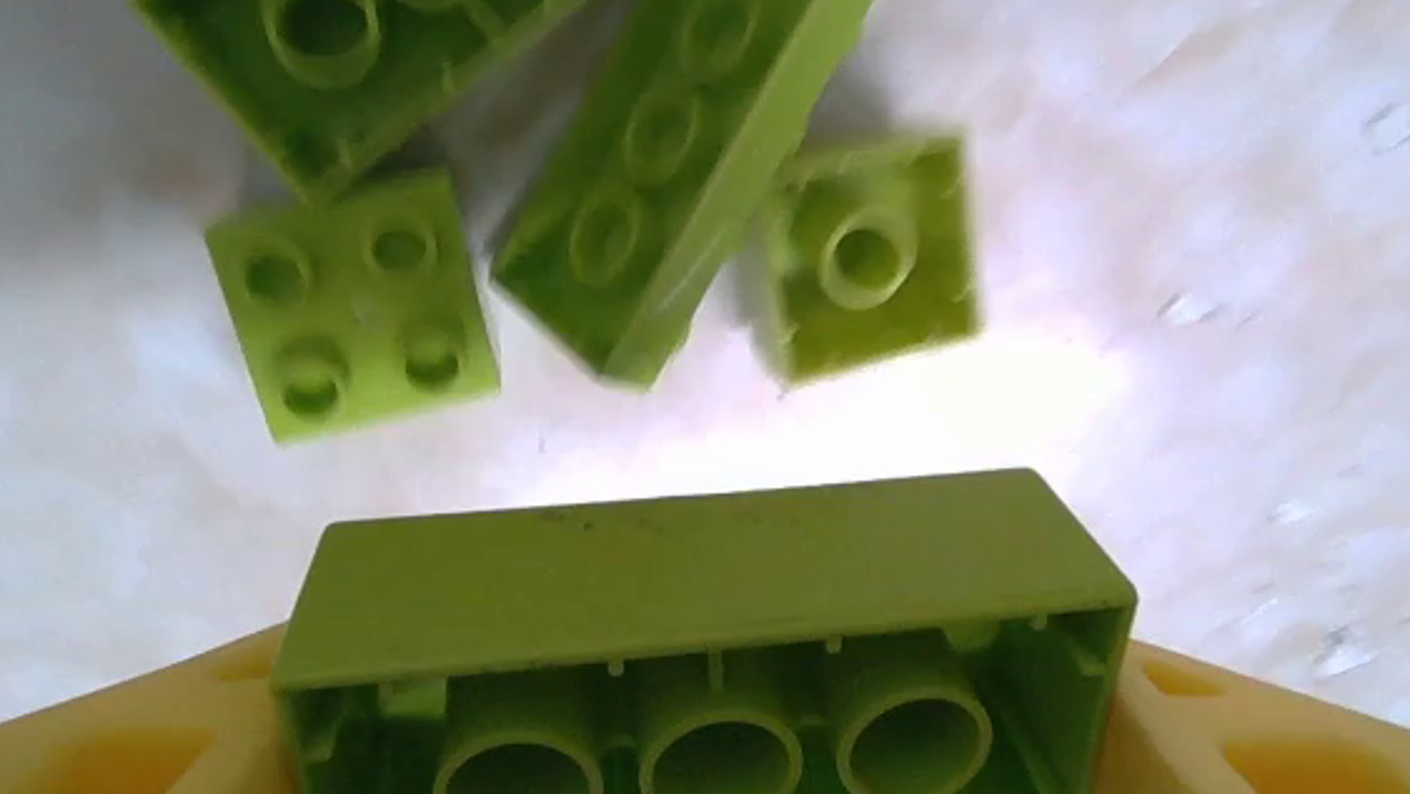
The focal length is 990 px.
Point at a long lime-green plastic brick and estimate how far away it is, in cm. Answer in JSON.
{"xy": [795, 700], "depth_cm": 8.3}
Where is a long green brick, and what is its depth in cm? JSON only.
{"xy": [652, 189], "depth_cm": 13.5}
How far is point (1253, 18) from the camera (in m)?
0.168
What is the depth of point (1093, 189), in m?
0.171
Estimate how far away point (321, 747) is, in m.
0.073
